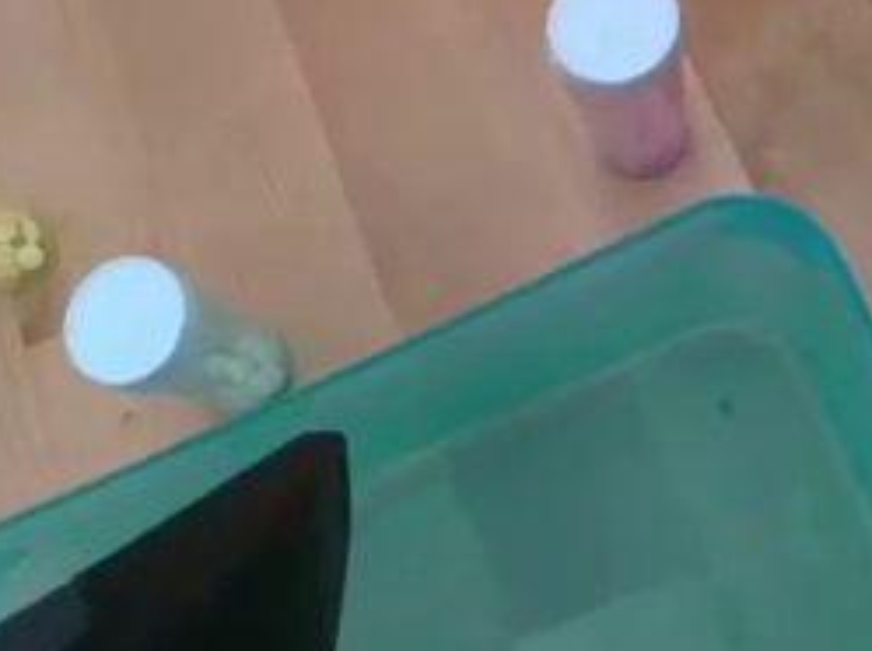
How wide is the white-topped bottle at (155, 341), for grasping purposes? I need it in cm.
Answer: 2.3 centimeters
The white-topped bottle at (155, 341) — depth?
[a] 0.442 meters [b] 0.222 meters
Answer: [b] 0.222 meters
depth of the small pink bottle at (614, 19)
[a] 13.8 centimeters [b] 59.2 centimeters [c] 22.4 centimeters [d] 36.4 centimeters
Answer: [c] 22.4 centimeters
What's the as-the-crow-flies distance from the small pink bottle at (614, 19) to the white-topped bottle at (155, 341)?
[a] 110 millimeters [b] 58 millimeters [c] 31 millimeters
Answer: [a] 110 millimeters
